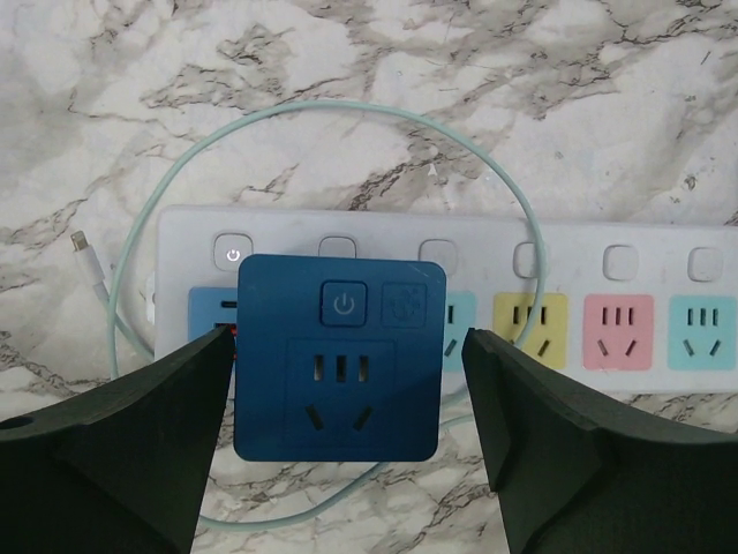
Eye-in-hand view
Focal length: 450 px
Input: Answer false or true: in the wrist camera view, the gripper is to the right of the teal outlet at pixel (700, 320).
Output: false
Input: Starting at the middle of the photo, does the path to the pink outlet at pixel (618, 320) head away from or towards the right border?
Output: towards
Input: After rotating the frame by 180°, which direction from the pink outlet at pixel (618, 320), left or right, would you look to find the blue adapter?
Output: right
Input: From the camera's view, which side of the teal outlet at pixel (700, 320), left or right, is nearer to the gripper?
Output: left
